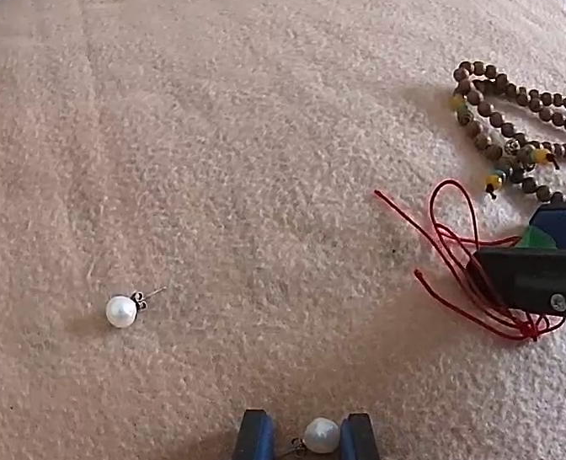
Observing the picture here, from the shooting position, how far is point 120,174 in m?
0.16

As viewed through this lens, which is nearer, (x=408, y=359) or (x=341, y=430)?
(x=341, y=430)

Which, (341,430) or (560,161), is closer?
(341,430)

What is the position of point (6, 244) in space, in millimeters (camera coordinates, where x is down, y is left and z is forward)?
(2, 84, 143)

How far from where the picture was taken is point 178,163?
16.9cm

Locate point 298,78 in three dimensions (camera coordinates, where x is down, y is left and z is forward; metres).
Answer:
(-0.062, -0.006, 0.205)

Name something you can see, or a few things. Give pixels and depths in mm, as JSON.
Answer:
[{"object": "pink blanket", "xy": [216, 145], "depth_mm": 176}, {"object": "pearl stud earring", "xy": [322, 433], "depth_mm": 114}]

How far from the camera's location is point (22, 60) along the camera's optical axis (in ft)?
0.66

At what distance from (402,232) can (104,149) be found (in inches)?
4.05

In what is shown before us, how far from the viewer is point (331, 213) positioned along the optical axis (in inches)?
6.38

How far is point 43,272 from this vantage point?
0.14 metres

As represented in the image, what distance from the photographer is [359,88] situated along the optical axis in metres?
0.20

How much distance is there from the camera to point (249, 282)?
0.14m

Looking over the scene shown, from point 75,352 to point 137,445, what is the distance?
3.0cm

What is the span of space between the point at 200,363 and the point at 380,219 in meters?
0.07

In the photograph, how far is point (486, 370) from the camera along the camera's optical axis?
0.13m

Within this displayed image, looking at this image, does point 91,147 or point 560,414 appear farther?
point 91,147

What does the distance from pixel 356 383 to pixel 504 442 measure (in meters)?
0.04
